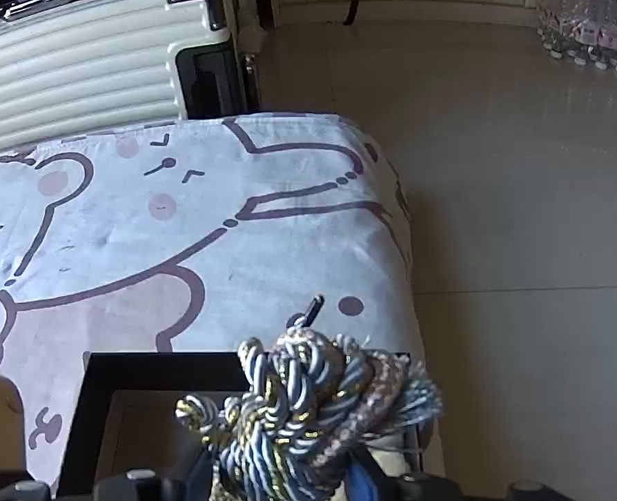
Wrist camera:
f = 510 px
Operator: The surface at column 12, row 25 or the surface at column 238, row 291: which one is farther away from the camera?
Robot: the surface at column 12, row 25
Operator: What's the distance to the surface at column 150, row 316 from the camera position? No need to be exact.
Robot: about 405 mm
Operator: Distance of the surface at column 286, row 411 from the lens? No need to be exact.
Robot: about 118 mm
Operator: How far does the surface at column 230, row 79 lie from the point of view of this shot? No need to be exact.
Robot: about 608 mm
